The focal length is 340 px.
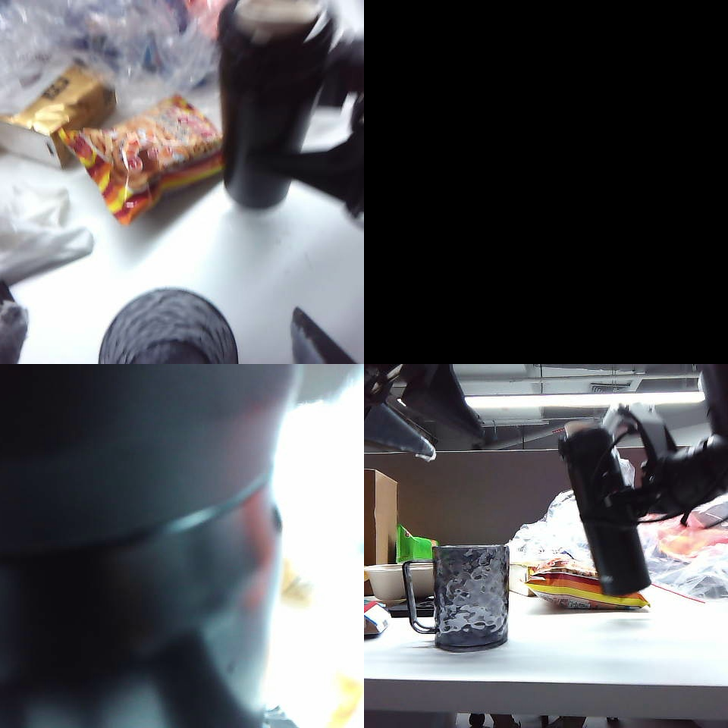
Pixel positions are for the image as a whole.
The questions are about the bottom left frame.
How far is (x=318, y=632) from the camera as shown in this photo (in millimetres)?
295

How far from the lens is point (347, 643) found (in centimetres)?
27.4

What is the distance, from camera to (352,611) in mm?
274

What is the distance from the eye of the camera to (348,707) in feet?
0.793

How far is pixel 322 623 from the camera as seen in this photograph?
0.962 ft

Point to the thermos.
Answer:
(91, 455)

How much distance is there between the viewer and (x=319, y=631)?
0.294 meters

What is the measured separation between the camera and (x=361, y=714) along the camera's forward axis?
0.799 feet
